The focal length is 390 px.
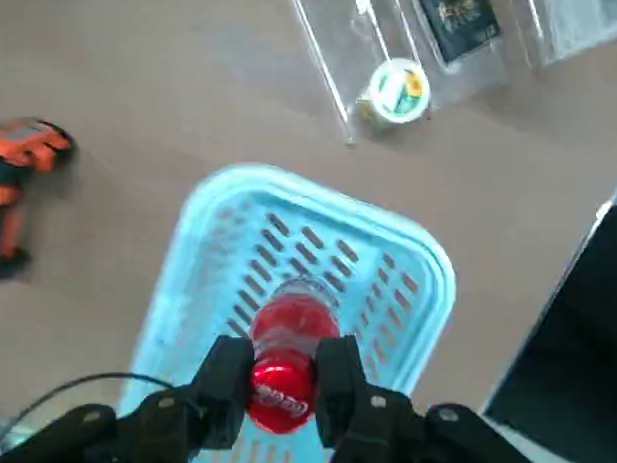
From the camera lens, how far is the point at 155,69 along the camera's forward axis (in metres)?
0.457

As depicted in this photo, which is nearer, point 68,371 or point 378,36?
point 378,36

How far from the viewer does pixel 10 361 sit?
0.534m

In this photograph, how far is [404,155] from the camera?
47.2 cm

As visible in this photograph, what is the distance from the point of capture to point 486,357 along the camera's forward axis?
0.521 m

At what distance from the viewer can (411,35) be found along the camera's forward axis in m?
0.364

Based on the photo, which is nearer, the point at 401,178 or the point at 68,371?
the point at 401,178

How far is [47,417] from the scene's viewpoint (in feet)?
1.811

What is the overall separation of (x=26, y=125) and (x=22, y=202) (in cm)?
10.6

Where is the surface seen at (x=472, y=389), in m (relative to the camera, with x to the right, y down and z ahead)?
(0.227, 0.219, 0.531)

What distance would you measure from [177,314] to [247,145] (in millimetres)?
226

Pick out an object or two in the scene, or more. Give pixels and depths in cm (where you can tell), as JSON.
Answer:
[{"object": "bottle", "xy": [288, 323]}, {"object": "basket", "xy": [428, 259], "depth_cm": 30.8}]

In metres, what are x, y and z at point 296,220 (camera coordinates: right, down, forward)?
(-0.015, -0.014, 0.487)

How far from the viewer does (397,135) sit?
1.534 ft

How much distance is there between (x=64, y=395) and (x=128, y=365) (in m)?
0.109

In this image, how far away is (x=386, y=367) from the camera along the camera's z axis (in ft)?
1.193

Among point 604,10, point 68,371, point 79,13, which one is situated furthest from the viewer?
point 68,371

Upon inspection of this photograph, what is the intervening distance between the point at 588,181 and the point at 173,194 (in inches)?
20.38
